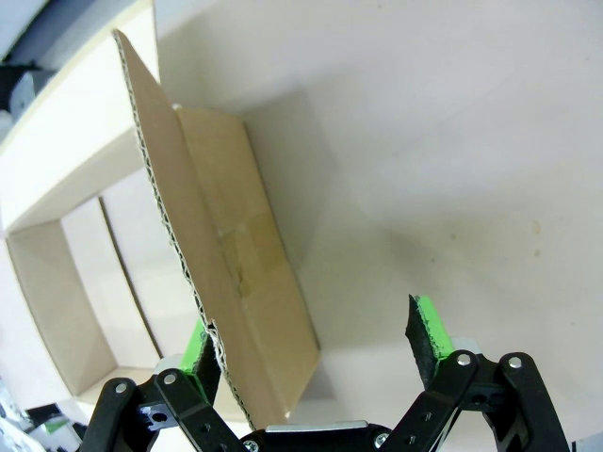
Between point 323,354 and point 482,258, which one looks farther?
point 323,354

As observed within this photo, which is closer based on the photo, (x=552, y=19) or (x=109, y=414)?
(x=109, y=414)

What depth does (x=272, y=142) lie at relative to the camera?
0.994 feet

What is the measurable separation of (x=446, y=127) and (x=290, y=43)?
154mm

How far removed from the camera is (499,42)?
219 mm

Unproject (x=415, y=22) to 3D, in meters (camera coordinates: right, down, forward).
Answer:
(0.094, -0.176, 0.239)

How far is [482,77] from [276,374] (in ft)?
0.938

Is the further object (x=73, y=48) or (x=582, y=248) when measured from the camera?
(x=73, y=48)

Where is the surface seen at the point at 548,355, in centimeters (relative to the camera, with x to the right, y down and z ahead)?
(24.0, 11.9, 25.8)

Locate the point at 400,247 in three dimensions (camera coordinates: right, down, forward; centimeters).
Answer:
(8.5, 1.2, 28.7)

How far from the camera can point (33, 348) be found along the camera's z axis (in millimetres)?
361

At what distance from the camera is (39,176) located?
0.282 m

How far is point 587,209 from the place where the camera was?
8.77 inches

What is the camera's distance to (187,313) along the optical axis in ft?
1.253

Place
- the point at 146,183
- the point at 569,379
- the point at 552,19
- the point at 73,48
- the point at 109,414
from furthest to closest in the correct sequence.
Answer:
1. the point at 73,48
2. the point at 146,183
3. the point at 569,379
4. the point at 552,19
5. the point at 109,414

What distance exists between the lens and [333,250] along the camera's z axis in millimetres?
307

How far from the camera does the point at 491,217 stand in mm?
256

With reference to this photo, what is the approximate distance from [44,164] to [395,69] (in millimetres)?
345

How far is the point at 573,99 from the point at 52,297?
0.642 meters

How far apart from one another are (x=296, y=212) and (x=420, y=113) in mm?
139

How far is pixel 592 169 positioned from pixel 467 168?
0.392ft

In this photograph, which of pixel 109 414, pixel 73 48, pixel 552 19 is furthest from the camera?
pixel 73 48

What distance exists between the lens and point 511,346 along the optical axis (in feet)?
0.887
